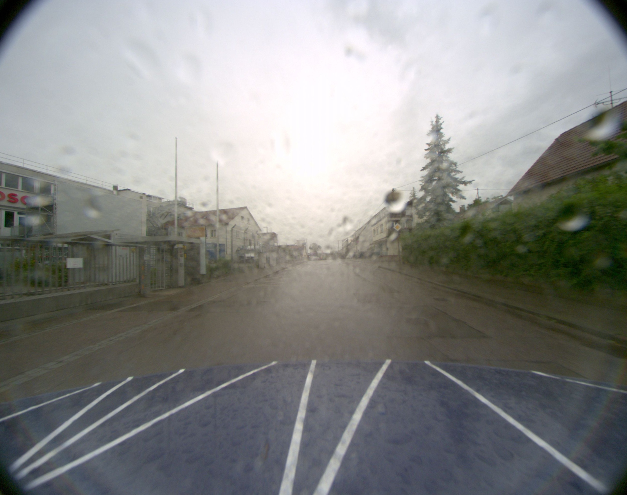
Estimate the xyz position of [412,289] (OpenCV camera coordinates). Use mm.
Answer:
(3938, 1596, 8907)

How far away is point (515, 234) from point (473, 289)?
220 centimetres

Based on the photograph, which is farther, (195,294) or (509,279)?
(195,294)

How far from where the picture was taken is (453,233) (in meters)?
10.7

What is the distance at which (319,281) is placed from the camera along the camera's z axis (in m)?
11.7

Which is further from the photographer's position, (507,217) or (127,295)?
(127,295)

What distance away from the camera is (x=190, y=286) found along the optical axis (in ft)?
38.6

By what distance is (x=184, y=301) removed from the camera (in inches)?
327

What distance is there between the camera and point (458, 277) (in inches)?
413

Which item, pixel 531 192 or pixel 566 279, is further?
pixel 531 192

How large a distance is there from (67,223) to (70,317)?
26067mm

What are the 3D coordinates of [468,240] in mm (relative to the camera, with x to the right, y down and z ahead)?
(6617, -403, 9458)

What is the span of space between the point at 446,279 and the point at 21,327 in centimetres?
1448

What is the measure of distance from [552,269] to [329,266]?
16.6m

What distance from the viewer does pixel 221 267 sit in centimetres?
1496

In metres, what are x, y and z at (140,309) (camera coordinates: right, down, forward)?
(-5.90, 2.03, 7.44)

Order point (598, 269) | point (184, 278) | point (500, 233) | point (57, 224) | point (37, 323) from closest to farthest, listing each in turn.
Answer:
1. point (598, 269)
2. point (37, 323)
3. point (500, 233)
4. point (184, 278)
5. point (57, 224)

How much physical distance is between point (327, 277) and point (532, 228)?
9.28 metres

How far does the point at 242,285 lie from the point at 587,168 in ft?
65.6

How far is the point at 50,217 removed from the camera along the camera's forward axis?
27.9 metres

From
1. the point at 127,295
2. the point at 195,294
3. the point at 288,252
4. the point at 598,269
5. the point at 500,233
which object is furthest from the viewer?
the point at 288,252

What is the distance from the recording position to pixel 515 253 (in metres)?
7.13

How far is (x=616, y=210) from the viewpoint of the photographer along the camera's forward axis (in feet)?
16.0
